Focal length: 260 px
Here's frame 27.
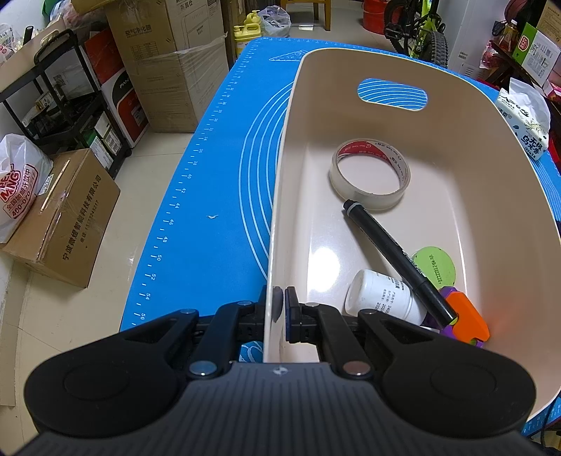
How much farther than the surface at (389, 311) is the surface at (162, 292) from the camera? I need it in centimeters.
4.0 centimeters.
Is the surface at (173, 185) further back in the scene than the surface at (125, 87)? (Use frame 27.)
No.
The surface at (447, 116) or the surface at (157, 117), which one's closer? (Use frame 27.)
The surface at (447, 116).
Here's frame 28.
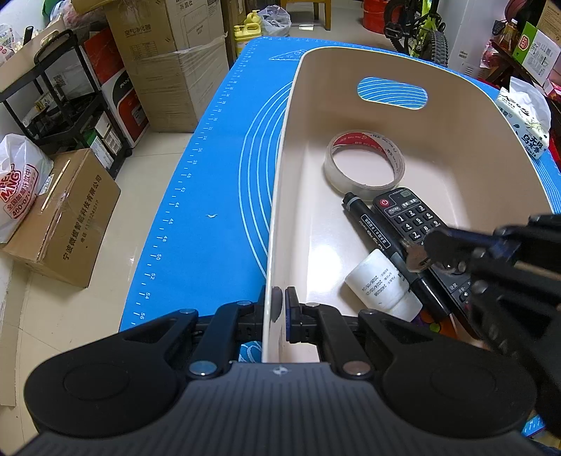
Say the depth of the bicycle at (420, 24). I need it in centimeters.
64.9 centimeters.
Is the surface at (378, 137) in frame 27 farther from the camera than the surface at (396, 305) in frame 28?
Yes.
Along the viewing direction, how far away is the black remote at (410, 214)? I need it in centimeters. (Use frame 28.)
21.9 centimeters.
